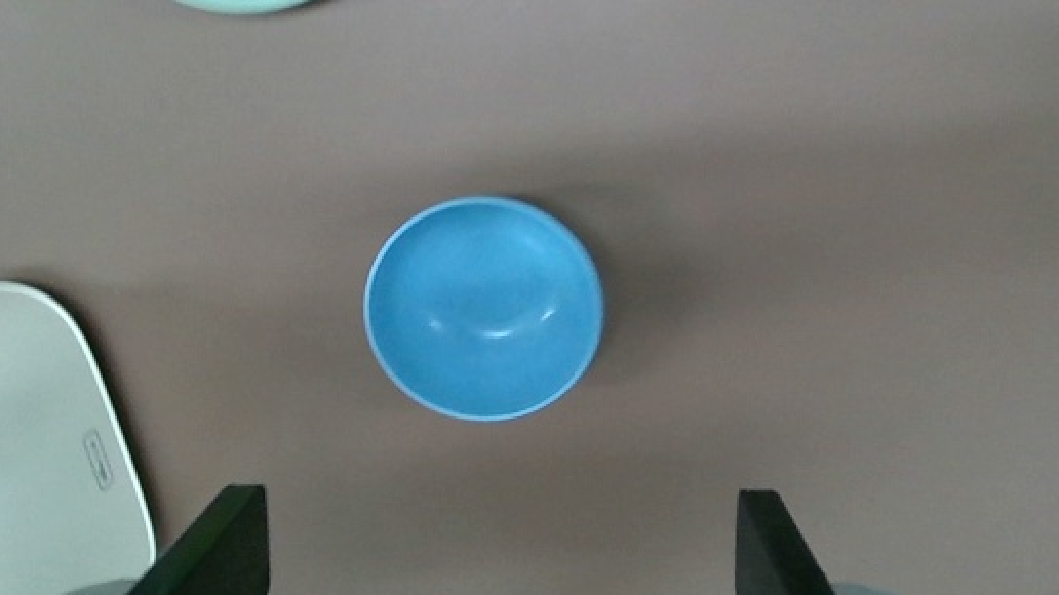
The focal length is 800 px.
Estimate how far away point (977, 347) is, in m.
0.510
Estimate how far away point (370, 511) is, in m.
0.539
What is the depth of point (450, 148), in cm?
48.2
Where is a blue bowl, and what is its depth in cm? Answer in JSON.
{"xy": [483, 300], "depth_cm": 49.2}
